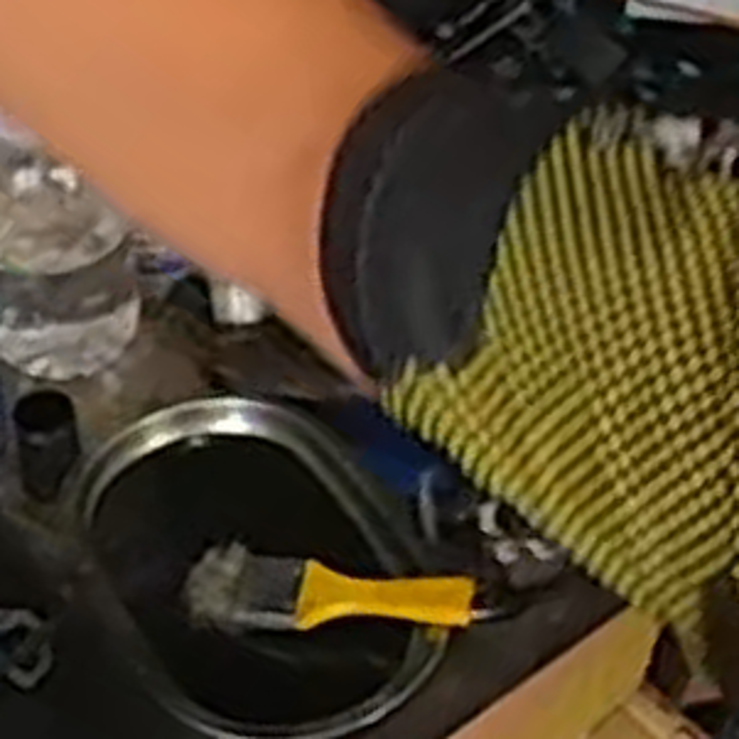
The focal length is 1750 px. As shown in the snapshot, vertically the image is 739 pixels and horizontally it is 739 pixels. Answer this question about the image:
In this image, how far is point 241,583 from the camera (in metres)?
0.847

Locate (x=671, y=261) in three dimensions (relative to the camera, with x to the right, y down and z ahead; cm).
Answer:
(6.0, -2.1, 35.1)

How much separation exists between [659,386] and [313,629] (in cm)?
53.0

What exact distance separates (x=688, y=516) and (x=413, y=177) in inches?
4.10

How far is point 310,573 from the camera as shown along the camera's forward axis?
83.8 cm

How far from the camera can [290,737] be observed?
799 mm

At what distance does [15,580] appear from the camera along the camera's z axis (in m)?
0.866

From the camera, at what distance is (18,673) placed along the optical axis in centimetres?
82.8

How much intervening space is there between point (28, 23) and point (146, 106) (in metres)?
0.035

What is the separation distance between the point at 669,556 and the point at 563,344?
0.046m

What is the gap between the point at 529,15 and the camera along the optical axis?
1096mm

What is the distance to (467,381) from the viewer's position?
37.3 centimetres

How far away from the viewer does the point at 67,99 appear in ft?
1.381

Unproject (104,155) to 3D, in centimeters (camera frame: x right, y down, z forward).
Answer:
(-6.6, -5.3, 43.3)

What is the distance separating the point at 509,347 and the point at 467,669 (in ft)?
1.606

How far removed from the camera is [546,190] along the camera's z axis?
37.2 centimetres

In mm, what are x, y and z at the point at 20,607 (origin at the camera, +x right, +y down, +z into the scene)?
(-171, 117, 853)
